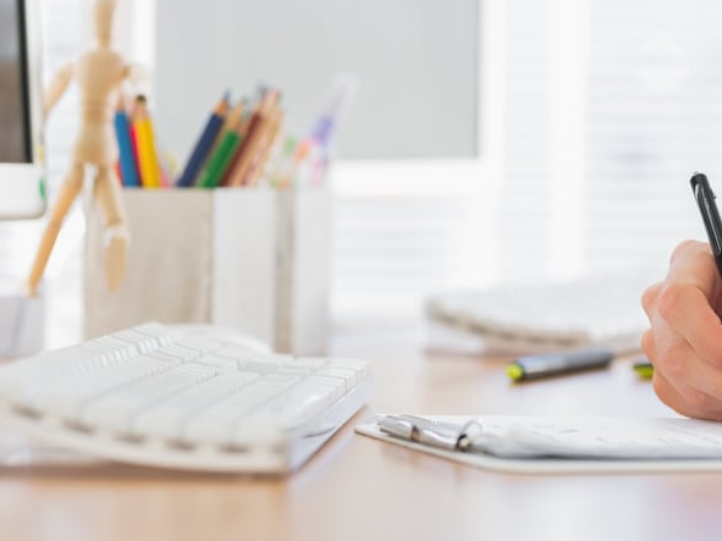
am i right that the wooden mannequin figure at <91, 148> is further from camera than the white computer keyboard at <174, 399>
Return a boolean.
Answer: True
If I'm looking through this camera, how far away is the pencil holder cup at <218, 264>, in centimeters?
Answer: 133.5 cm
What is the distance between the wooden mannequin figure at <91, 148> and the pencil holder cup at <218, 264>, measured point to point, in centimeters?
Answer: 13.0 cm
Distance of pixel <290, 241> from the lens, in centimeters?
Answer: 138.1 cm
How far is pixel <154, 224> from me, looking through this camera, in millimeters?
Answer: 1334 mm
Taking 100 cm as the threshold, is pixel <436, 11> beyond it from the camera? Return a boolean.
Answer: True
